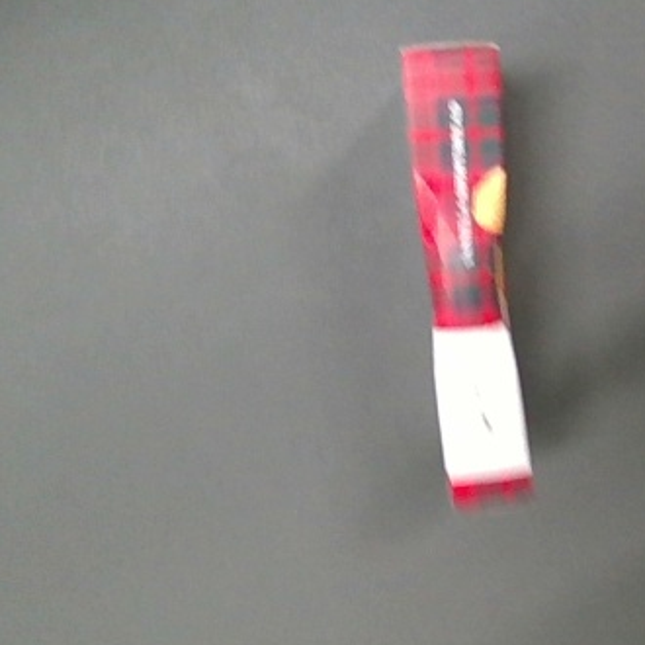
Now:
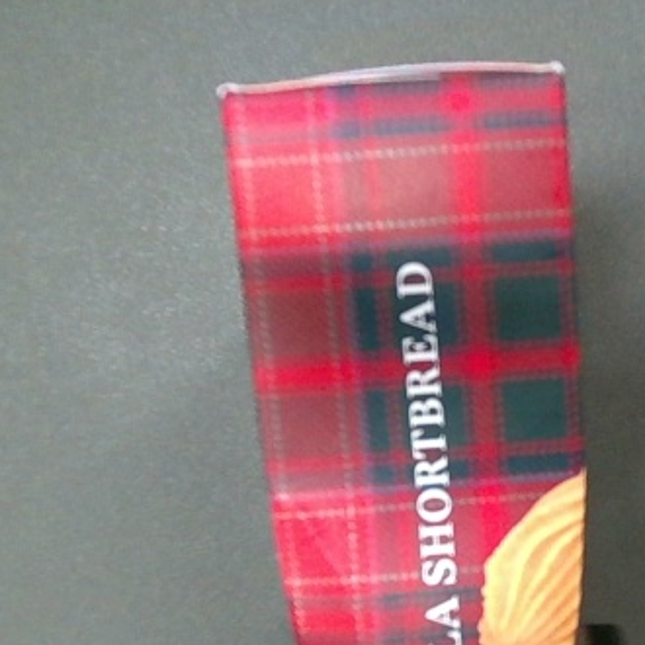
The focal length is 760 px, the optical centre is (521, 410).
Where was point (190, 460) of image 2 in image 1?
[325, 201]
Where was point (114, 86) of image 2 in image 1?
[290, 18]
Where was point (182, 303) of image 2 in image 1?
[322, 124]
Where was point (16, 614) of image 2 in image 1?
[243, 276]
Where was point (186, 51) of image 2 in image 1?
[323, 2]
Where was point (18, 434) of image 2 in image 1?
[244, 187]
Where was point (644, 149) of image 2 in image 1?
[535, 53]
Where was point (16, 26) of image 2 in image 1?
out of view
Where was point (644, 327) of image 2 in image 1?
[536, 139]
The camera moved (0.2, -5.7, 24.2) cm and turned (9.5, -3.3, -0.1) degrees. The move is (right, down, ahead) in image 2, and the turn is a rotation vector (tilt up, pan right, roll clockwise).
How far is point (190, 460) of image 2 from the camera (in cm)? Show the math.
In image 1: (325, 201)
Lens distortion: small
With the camera's turn undone = (325, 201) rotated by (-9.5, 3.3, 0.1) degrees = (377, 333)
Disparity in x = 377 - 190 = 187 px
Pixels from centre = 377 - 521 = -144 px
Depth = (focal length × move right - pixels from centre × move ahead) / disparity = (760 × 0.2 - (-144) × 24.2) / 187 = (152 - (-3484.8)) / 187 = 3636.8 / 187 = 19.4 cm
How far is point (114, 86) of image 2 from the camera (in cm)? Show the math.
In image 1: (290, 18)
Lens distortion: small
With the camera's turn undone = (290, 18) rotated by (-9.5, 3.3, 0.1) degrees = (351, 170)
Disparity in x = 351 - 114 = 237 px
Pixels from centre = 351 - 521 = -170 px
Depth = (focal length × move right - pixels from centre × move ahead) / disparity = (760 × 0.2 - (-170) × 24.2) / 237 = (152 - (-4114)) / 237 = 4266 / 237 = 18.0 cm
